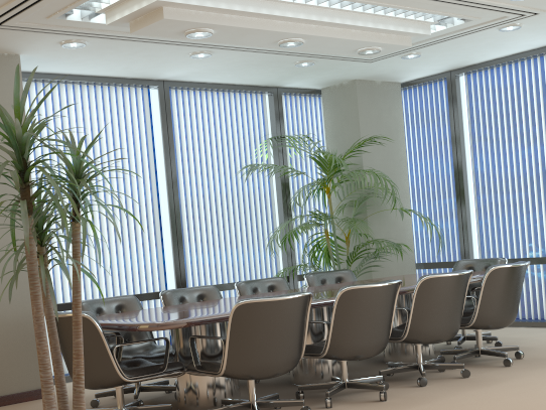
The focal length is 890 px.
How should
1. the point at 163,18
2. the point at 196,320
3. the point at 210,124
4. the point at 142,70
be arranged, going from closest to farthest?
the point at 196,320 → the point at 163,18 → the point at 142,70 → the point at 210,124

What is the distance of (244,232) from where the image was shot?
10357 mm

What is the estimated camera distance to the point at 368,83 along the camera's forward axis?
1080 centimetres

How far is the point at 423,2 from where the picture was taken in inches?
288

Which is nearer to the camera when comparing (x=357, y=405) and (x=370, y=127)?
(x=357, y=405)

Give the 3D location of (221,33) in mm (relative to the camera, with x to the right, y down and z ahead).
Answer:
(-405, -1329, 7036)

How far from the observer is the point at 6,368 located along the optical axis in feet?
24.8

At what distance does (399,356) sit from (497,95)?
3.77m

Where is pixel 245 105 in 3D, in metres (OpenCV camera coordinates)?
(-0.33, -1.16, 10.55)

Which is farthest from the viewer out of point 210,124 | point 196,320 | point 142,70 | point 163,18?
point 210,124

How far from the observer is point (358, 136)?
10672mm

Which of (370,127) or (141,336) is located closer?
(141,336)

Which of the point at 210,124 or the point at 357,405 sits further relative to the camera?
the point at 210,124

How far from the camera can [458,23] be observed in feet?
27.1

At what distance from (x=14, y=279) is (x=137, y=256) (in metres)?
5.64

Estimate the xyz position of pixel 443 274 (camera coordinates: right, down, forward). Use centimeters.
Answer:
(129, 53, 669)

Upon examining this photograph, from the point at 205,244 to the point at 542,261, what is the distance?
375cm

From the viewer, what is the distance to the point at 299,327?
5.89 m

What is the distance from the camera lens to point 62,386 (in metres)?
3.94

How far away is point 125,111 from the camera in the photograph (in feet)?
31.0

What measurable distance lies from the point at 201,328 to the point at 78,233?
267 centimetres

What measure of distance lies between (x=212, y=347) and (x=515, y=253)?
4915 millimetres

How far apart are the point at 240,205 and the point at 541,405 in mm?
5267
